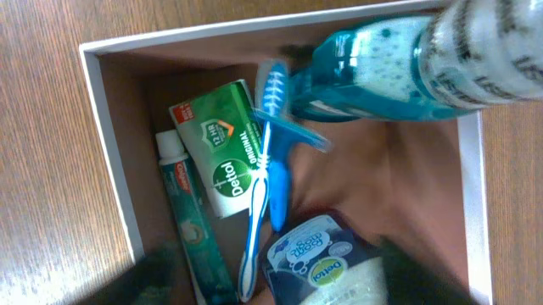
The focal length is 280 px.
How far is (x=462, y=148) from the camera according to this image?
16.7cm

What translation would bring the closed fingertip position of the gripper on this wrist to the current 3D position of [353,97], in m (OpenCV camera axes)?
(0.035, -0.057, 0.017)

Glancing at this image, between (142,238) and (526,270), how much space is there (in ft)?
1.216

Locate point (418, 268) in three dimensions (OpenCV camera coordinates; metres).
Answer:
(0.038, 0.030, 0.070)

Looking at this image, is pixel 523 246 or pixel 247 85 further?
pixel 523 246

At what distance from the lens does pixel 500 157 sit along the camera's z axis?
0.870 feet

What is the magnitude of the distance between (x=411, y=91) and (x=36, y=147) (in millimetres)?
244

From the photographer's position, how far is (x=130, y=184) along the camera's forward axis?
133 mm

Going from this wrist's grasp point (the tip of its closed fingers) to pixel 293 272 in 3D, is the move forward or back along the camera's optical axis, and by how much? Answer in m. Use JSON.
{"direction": "forward", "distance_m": 0.072}

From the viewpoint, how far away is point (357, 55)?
103 millimetres

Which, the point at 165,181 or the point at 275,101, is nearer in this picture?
the point at 275,101

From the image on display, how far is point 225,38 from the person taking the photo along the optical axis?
135 millimetres

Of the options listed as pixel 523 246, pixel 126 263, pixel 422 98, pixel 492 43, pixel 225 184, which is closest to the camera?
pixel 492 43

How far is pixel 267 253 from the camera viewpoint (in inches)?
8.21

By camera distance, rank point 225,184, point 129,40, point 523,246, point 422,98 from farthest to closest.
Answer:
point 523,246, point 225,184, point 129,40, point 422,98

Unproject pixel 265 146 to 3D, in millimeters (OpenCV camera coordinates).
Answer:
(-2, -4, 185)

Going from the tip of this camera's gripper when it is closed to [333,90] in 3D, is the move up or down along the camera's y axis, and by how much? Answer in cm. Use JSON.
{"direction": "up", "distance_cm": 6.1}

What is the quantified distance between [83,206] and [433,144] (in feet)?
0.857

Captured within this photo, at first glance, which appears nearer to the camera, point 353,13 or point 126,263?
point 353,13

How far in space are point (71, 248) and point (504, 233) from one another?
39.5cm

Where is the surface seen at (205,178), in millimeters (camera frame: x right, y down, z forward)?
(-45, 19, 194)

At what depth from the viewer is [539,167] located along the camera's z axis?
10.79 inches

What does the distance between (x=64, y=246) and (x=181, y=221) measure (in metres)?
0.097

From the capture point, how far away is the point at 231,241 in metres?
0.226

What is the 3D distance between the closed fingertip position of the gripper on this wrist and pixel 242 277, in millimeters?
141

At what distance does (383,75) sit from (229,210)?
13.9 centimetres

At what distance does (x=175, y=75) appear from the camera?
20.6cm
